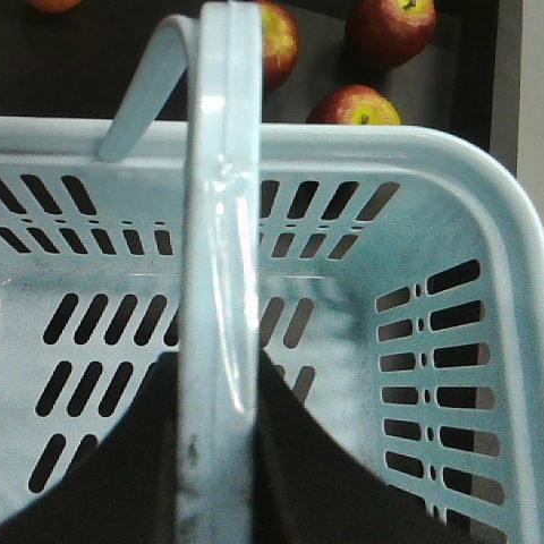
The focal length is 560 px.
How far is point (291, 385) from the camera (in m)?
0.335
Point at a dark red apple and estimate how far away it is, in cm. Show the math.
Location: (353, 104)
Edge pixels: (317, 104), (392, 104)
Size in pixels = 392 - 317 = 75 px
Actual size ≈ 5.9 cm
Distance from the camera = focal length * actual size / size in pixels = 560 * 5.9 / 75 = 44.1 cm
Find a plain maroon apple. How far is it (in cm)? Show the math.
Location: (388, 31)
Edge pixels: (345, 35), (433, 35)
Size in pixels = 433 - 345 = 88 px
Actual size ≈ 7.5 cm
Distance from the camera = focal length * actual size / size in pixels = 560 * 7.5 / 88 = 47.7 cm
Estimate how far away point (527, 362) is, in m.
0.200
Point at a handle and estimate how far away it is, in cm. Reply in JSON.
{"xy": [219, 48], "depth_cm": 10.6}
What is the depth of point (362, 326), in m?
0.338
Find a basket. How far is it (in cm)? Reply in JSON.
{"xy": [33, 263], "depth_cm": 33.8}
